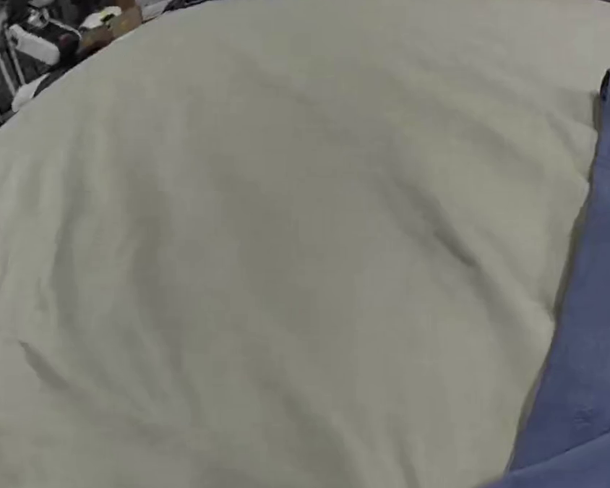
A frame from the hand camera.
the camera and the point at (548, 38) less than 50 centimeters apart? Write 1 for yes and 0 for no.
1

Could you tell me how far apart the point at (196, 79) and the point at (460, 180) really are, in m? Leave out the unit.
0.296

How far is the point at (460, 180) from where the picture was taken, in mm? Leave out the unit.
197

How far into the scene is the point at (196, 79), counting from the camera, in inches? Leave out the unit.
15.2

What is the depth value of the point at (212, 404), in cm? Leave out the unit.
14.3

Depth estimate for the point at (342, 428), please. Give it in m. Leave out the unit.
0.125

